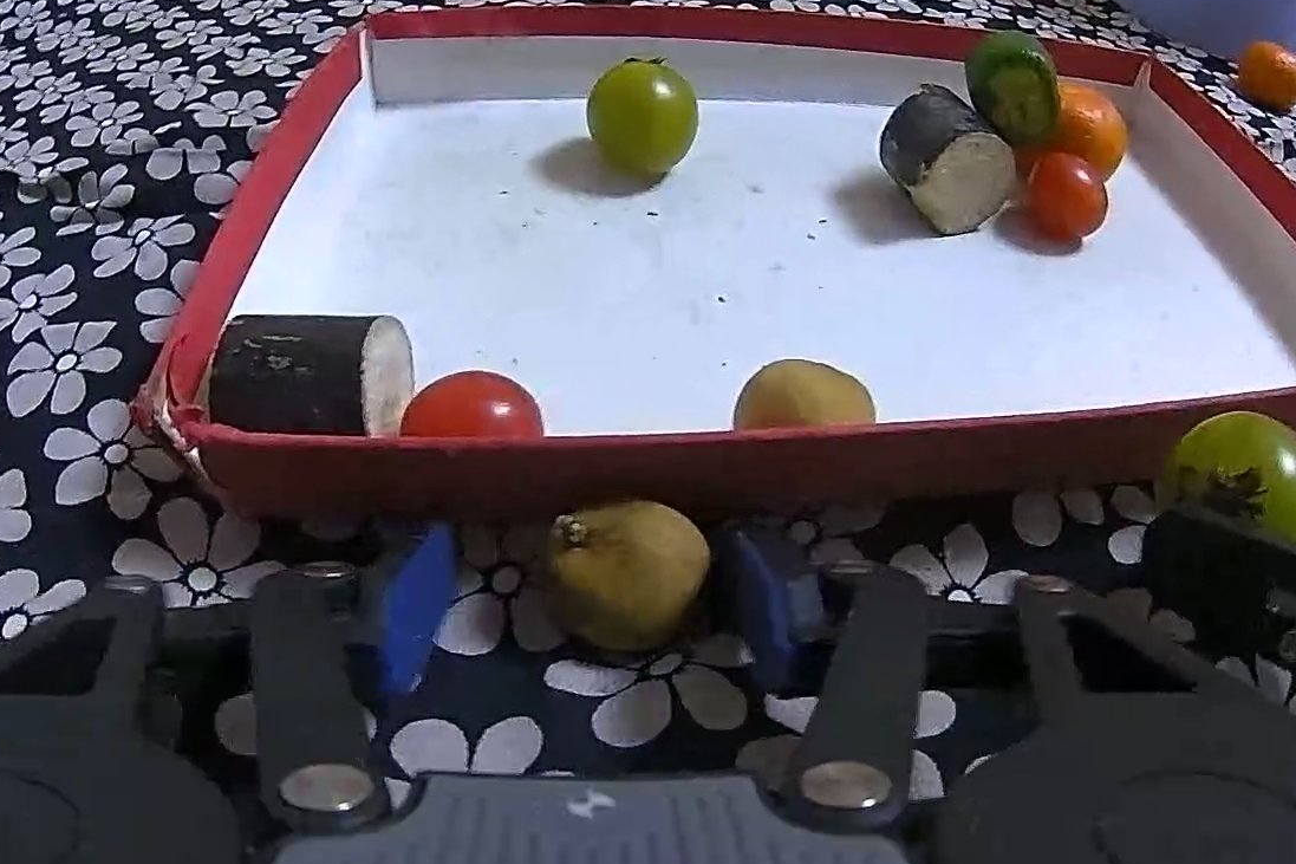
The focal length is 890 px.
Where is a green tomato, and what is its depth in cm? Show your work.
Pixel: (639, 112)
Edge pixels: (601, 76), (682, 156)
Size in pixels = √((682 - 601)² + (156 - 76)²) = 114 px
Actual size ≈ 3.4 cm
Depth = focal length × actual size / size in pixels = 890 × 3.4 / 114 = 26.5 cm
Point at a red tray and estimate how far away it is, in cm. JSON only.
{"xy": [429, 181], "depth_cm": 26.9}
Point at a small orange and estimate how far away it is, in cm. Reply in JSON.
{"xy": [1276, 80], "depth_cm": 36.4}
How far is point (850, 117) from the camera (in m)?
0.306
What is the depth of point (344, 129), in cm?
27.4
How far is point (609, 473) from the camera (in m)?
0.150
